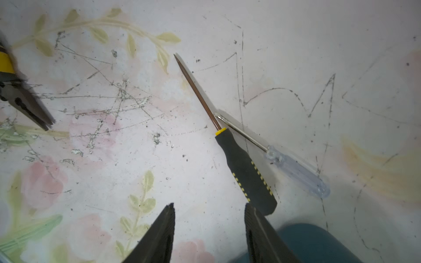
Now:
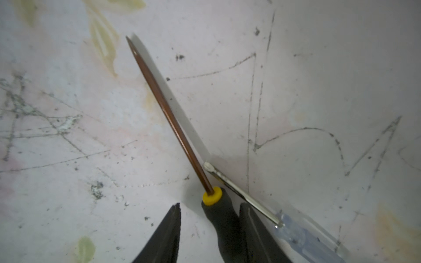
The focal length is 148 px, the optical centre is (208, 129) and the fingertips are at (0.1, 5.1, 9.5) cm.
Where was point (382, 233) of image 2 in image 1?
[352, 162]
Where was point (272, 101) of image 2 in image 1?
[250, 75]
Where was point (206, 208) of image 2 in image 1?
[217, 137]
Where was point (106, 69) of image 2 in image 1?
[163, 71]
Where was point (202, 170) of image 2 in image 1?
[213, 116]
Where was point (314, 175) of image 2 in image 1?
[286, 118]
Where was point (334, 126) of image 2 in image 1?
[291, 85]
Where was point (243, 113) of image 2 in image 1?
[234, 84]
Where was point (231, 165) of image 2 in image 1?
[231, 116]
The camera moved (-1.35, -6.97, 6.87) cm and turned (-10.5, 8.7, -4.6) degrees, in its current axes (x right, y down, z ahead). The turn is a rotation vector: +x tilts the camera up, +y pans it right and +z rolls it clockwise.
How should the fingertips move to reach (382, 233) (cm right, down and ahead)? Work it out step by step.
Same point in image 1: (352, 162)
Lens distortion: small
Without the rotation = (352, 162) rotated by (10.5, -8.7, 4.6) degrees = (309, 141)
Shift in y = 141 − 233 = -92 px
Pixels from centre = 141 − 129 = 12 px
Depth = (focal length × move down − pixels from centre × move ahead) / shift = (148 × (-6.97) − 12 × 6.87) / (-92) = (-1031.56 − 82.44) / (-92) = -1114 / (-92) = 12.1 cm
Right of the camera ≈ 14.3 cm
Down from the camera ≈ 8.1 cm
From the fingertips = (right, down, depth) − fingertips = (14.3, 8.1, 12.1) − (0.1, 5.1, 9.5) = (14.2, 3.0, 2.6) cm
Is that point where the fingertips would close? no
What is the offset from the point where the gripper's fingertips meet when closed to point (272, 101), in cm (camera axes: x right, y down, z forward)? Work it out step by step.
Same point in image 1: (250, 75)
Lens distortion: small, but non-square pixels can throw off triangulation
Estimated depth ≈ 9.7 cm
Right of the camera = (x − centre x) × depth / focal length = (272 − 208) × 9.7 / 148 = 4.2 cm
Down from the camera = (y − centre y) × depth / focal length = (101 − 129) × 9.7 / 148 = -1.8 cm
From the fingertips = (right, down, depth) − fingertips = (4.2, -1.8, 9.7) − (0.1, 5.1, 9.5) = (4.1, -6.9, 0.2) cm
Is that point where the fingertips would close? no
